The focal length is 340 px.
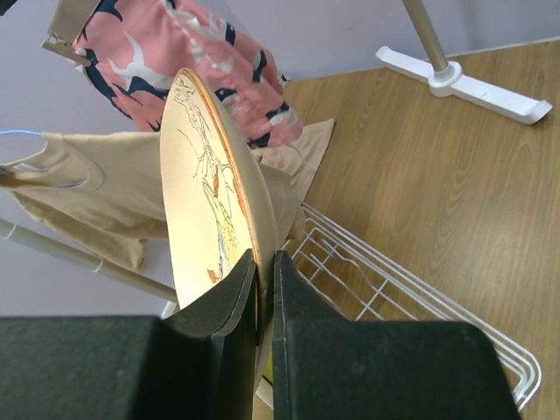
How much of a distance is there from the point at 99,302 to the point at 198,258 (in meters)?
0.567

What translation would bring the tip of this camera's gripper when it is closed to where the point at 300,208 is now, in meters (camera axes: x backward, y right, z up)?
(-0.295, 0.030, 0.026)

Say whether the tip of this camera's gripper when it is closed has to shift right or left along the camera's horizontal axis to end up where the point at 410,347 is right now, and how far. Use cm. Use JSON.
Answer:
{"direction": "right", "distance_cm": 1.9}

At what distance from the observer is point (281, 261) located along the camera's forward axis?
0.125m

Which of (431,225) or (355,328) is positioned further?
(431,225)

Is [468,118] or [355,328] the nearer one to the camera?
[355,328]

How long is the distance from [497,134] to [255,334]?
55.7cm

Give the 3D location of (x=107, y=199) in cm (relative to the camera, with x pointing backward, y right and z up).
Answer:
(-54.9, -28.2, 2.4)

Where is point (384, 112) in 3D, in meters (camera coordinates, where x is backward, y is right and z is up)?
(-0.680, 0.203, 0.202)

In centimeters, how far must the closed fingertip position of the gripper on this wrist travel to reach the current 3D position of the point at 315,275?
45.6

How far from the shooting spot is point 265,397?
1.289 feet

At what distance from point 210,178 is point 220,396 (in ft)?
0.550

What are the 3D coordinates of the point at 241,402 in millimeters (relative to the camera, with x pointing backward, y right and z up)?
(-81, -10, -45)

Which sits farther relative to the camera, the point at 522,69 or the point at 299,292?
the point at 522,69

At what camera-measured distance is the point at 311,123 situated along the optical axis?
2.608 ft

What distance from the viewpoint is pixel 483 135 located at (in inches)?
21.10

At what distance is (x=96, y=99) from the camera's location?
25.54 inches

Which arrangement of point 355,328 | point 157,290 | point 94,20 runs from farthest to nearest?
point 157,290 → point 94,20 → point 355,328

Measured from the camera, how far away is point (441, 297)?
0.466 m

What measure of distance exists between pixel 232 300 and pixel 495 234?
48.0 cm

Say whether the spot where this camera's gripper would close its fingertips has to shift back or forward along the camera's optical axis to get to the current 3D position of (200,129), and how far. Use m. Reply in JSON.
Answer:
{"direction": "forward", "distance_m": 0.058}

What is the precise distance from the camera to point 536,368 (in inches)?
14.77

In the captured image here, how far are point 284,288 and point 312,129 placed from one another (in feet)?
2.342

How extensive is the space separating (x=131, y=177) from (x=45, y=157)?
106mm

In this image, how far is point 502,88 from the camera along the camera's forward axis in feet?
1.740

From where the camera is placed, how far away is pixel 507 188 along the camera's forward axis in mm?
480

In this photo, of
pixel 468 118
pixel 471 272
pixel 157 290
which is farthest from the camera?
pixel 157 290
